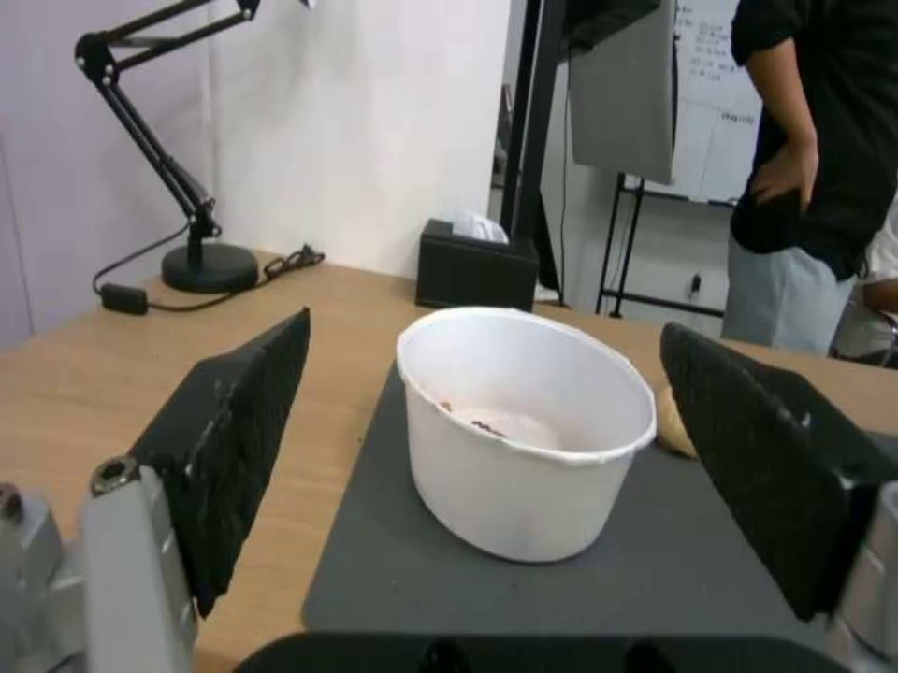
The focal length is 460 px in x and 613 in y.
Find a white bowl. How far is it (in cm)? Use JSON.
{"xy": [528, 492], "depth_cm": 31.5}
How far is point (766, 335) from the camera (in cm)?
116.8
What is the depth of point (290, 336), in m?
0.12
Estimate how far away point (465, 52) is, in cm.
76.5
